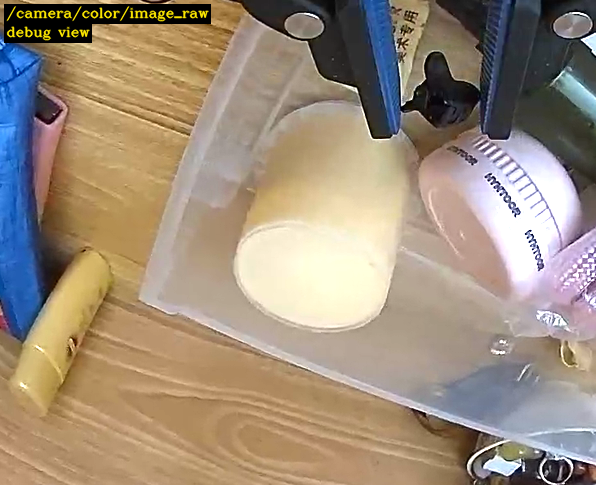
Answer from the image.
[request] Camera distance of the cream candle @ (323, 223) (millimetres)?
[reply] 153 millimeters
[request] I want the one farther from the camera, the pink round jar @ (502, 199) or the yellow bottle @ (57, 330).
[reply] the yellow bottle
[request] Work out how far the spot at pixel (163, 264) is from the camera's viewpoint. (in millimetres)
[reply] 172 millimeters
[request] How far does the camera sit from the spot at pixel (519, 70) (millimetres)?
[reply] 81 millimeters
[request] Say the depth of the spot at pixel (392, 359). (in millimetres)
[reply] 212 millimeters
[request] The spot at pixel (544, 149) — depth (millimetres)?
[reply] 145 millimeters
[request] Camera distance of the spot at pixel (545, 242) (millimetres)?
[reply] 140 millimeters
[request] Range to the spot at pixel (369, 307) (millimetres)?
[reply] 171 millimeters
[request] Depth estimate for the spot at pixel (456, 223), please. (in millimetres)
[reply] 160 millimeters
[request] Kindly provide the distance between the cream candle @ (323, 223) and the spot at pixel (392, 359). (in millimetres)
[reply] 87 millimeters
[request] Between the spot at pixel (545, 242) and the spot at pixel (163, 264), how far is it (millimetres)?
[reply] 126 millimeters
